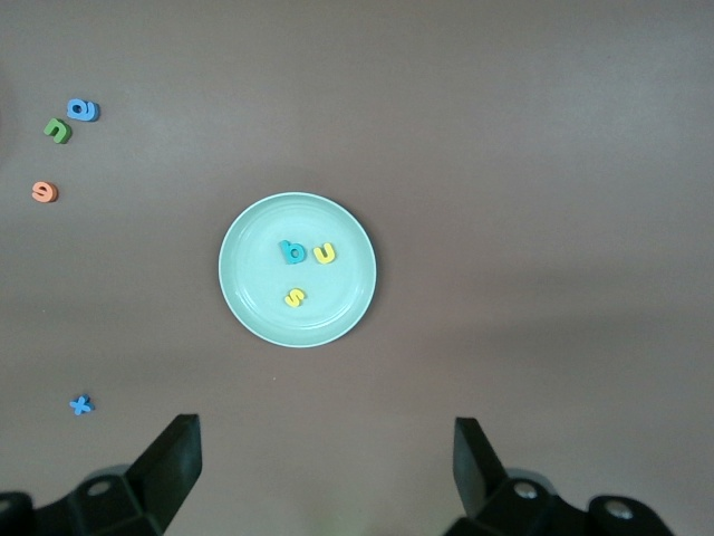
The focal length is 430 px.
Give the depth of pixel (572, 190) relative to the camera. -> 539 mm
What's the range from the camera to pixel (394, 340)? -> 582 mm
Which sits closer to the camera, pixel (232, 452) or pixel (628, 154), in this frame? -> pixel (628, 154)
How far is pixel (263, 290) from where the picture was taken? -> 566 mm
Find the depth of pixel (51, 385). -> 608 mm
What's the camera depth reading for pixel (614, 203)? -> 541 mm
